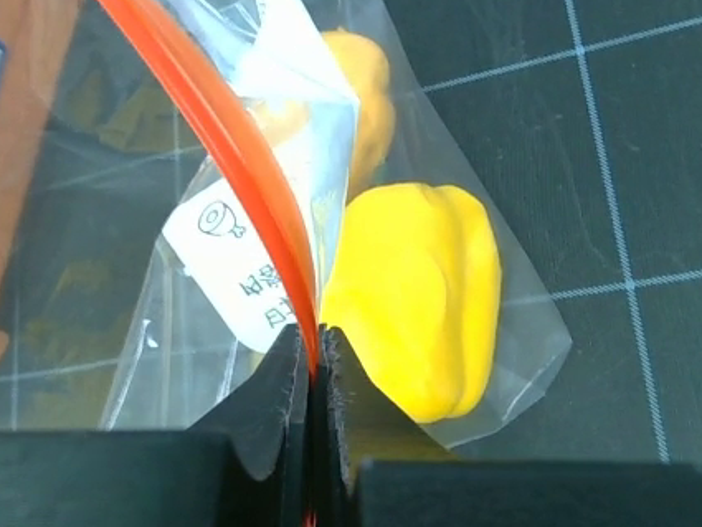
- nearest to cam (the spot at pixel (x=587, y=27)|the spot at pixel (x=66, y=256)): the spot at pixel (x=587, y=27)
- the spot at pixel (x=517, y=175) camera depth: 29 cm
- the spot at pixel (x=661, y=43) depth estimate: 28 cm
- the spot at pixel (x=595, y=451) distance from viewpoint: 25 cm
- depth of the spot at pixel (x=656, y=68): 28 cm
